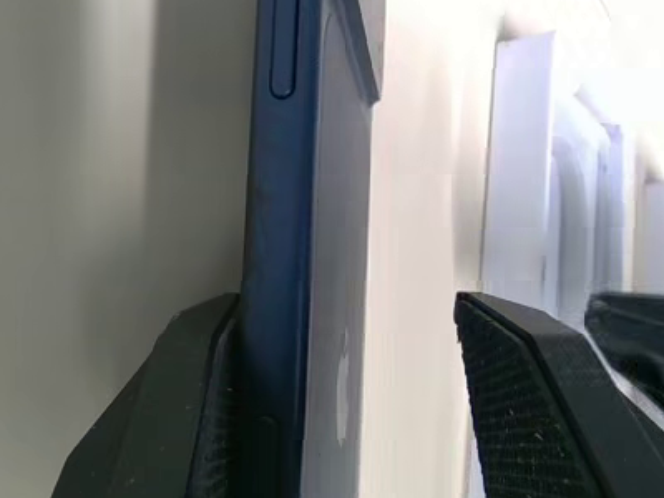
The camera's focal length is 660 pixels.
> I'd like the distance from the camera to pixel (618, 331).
16.3 centimetres.
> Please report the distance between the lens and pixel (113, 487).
6.1 centimetres.
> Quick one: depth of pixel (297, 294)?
8.2 centimetres.
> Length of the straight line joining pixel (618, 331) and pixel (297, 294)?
11.1 centimetres.
